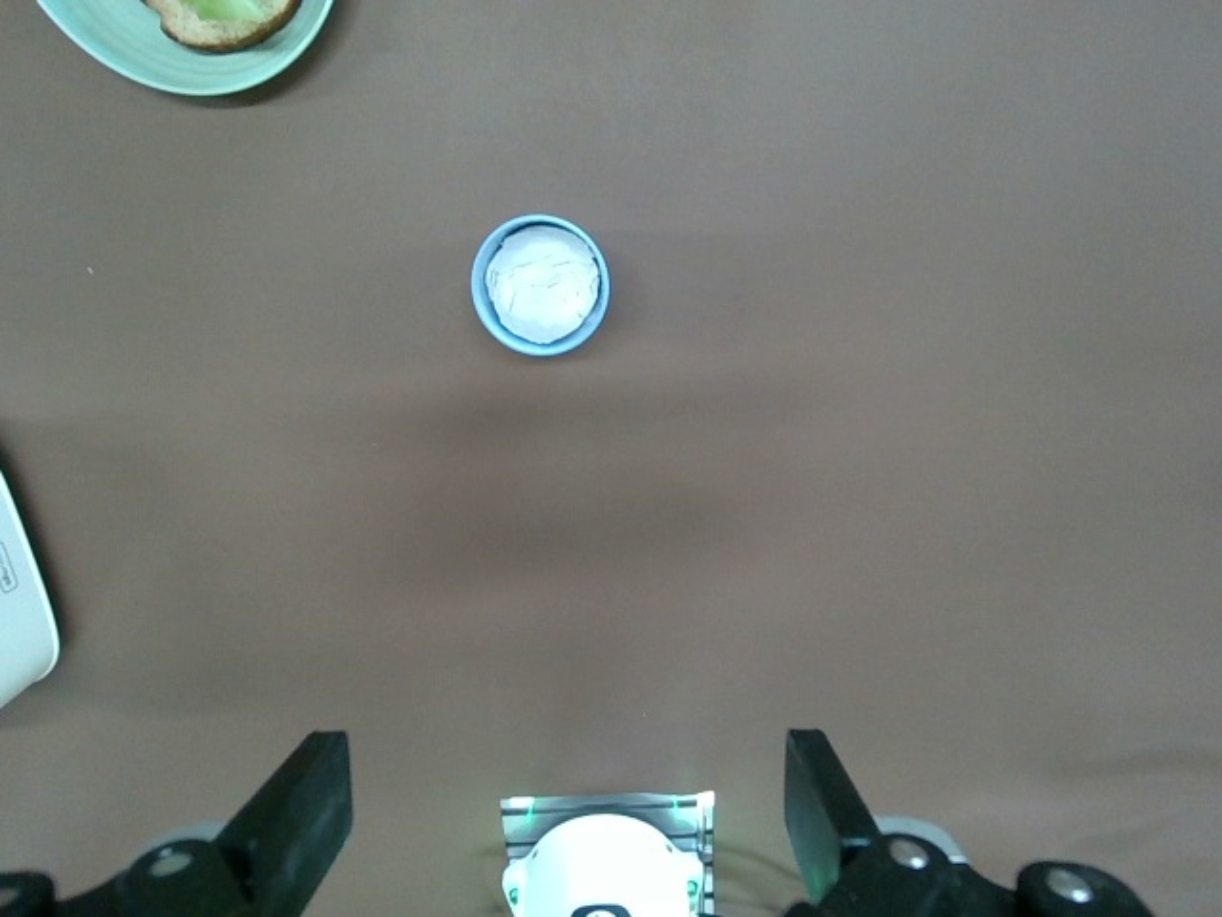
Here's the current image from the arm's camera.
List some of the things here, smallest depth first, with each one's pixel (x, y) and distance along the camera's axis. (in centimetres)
1. small blue bowl: [482, 304]; 43.3 cm
2. light green plate: [126, 37]; 45.4 cm
3. white plastic device: [29, 637]; 56.7 cm

